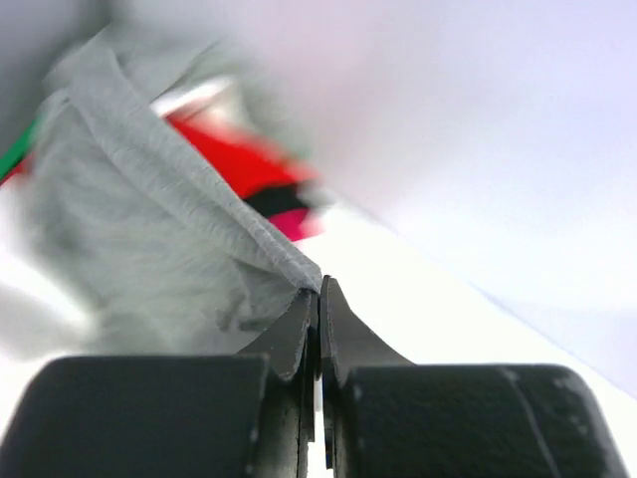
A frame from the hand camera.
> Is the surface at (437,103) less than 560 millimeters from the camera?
Yes.
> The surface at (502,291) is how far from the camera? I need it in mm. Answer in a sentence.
It's roughly 588 millimeters from the lens.
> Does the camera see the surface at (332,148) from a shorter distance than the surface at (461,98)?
No.
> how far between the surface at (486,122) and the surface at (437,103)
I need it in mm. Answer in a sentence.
My estimate is 47 millimeters.
